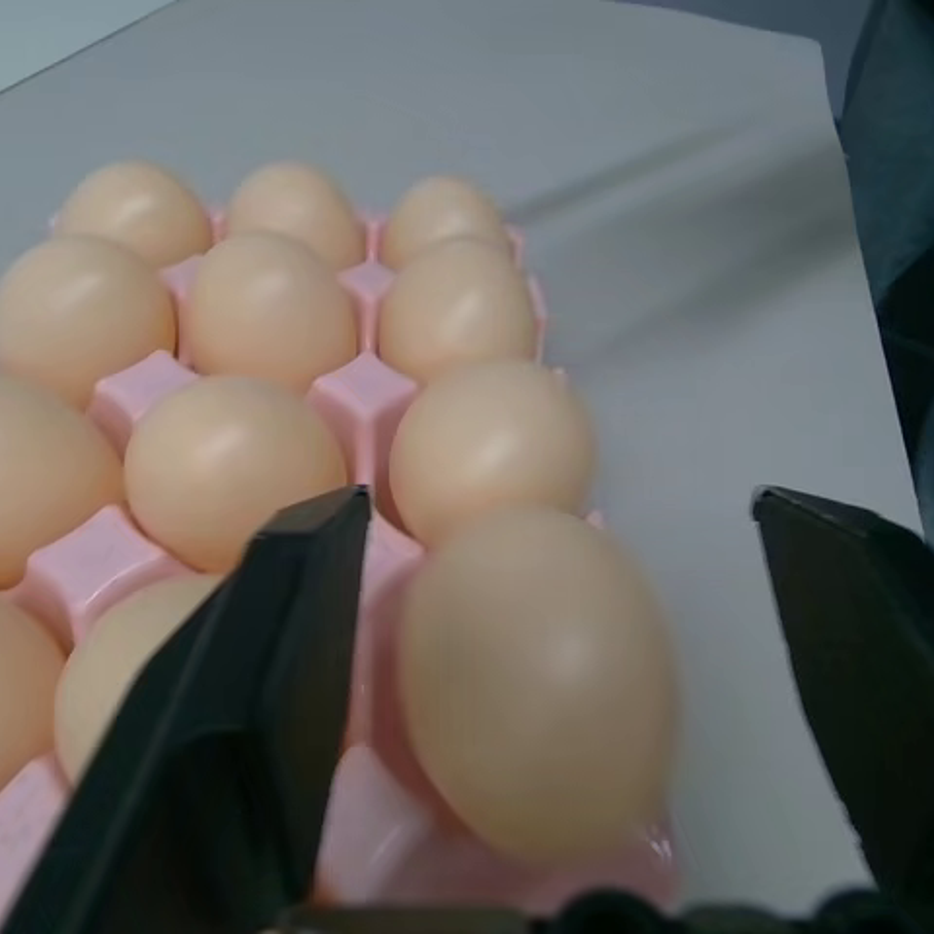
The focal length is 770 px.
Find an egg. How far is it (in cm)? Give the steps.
Position in the image: (232, 448)
Edge pixels: (142, 524), (303, 405)
Size in pixels = sqrt((303 - 142)^2 + (524 - 405)^2) = 200 px
Physical size: about 3.6 cm
Distance = focal length * physical size / size in pixels = 770 * 3.6 / 200 = 13.9 cm
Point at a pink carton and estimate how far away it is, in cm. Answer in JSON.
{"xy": [397, 847], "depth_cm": 10.5}
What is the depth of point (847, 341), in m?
0.253
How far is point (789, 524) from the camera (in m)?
0.096
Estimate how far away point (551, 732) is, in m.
0.095
